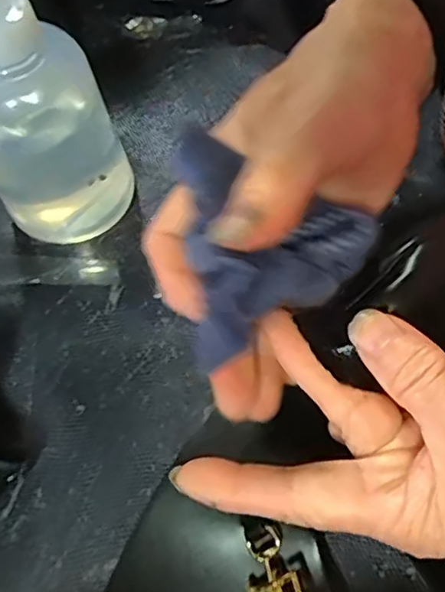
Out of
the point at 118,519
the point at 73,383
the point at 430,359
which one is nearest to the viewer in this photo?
the point at 430,359

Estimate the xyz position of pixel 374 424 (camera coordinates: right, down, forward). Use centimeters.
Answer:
(4.9, 4.1, 19.2)

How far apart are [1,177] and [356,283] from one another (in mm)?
172

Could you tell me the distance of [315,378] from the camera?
0.644 feet

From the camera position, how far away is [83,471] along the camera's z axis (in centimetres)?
26.1

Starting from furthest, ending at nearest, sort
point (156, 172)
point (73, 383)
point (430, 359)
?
point (156, 172) → point (73, 383) → point (430, 359)

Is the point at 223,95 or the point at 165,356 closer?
the point at 165,356

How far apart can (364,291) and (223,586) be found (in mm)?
128

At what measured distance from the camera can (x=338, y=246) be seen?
18.8 centimetres

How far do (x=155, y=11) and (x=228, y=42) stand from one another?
48 mm

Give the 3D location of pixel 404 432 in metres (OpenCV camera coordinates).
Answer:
(0.059, 0.044, 0.194)

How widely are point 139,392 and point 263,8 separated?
0.599 ft

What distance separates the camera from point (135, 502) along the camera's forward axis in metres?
0.26

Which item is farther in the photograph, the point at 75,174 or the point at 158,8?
the point at 158,8

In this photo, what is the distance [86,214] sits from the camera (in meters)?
0.30

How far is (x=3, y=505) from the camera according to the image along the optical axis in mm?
257

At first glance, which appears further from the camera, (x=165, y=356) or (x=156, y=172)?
(x=156, y=172)

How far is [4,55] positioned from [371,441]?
0.19m

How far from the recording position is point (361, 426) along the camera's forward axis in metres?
0.19

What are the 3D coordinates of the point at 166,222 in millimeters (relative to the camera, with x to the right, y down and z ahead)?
(-19, -25, 202)

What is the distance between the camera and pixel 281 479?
194 millimetres

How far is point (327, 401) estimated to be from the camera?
195 millimetres

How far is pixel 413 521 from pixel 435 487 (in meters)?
0.01
